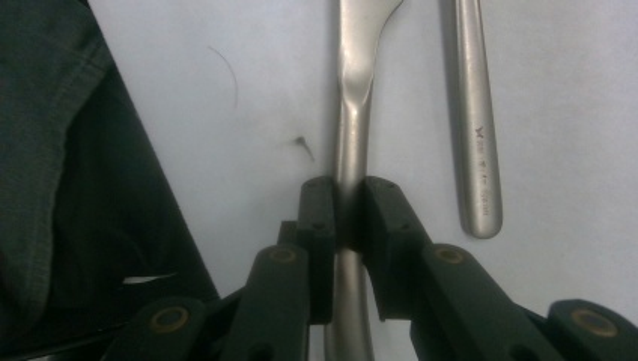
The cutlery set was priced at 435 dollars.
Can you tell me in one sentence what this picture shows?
A dark gripper holds a silver knife over a pale surface, with another metal utensil handle to the right and dark fabric on the left.
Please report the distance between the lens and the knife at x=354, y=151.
9 centimetres.
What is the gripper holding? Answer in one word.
Knife
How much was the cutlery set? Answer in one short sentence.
The cutlery set was priced at 435 dollars.
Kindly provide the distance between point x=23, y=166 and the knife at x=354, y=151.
16 centimetres.
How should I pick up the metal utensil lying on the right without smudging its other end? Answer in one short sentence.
Hold it by its handle, near the rounded end.
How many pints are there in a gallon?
Eight pints
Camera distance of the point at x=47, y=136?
15 centimetres.
